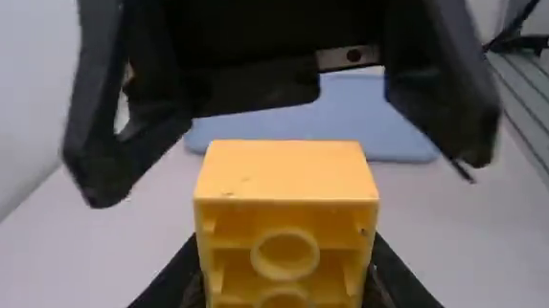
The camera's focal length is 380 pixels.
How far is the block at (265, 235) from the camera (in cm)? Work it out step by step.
Real size ≈ 3.2 cm
Endpoints: (196, 235), (374, 235)
Size in the image = 374 − 196 = 178 px
Distance = focal length × real size / size in the image = 380 × 3.2 / 178 = 6.8 cm
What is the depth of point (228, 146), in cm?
7.7
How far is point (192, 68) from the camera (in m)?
0.14
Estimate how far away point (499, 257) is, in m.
0.38
